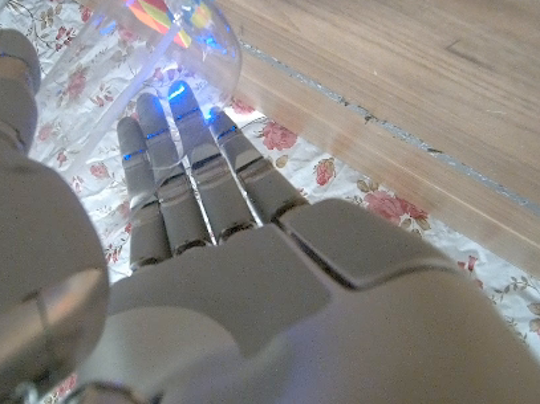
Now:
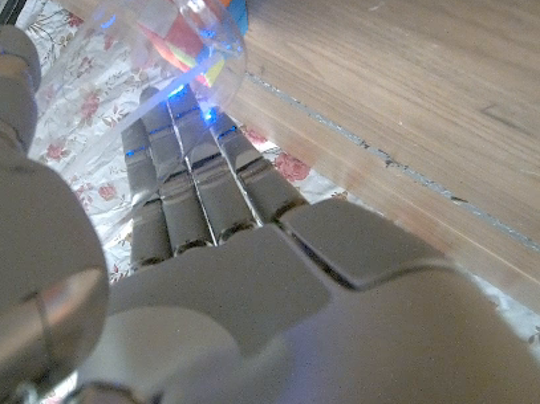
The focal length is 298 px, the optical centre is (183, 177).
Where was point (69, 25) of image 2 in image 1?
[49, 0]
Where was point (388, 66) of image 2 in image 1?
[358, 10]
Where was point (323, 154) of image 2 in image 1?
[309, 119]
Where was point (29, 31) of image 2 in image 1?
[8, 8]
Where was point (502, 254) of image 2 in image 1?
[477, 205]
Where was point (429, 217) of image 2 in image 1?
[410, 175]
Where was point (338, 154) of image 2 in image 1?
[322, 116]
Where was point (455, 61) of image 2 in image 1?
out of view
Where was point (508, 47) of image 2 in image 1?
out of view
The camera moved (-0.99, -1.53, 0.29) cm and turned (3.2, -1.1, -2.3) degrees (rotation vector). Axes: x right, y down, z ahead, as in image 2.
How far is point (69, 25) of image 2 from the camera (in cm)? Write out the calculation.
Match in image 1: (49, 0)
Lens distortion: small, but non-square pixels can throw off triangulation
Depth by eye ≈ 70.1 cm
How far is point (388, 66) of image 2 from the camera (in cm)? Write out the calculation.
Match in image 1: (358, 10)
Lens distortion: small, but non-square pixels can throw off triangulation
Depth by eye ≈ 16.0 cm
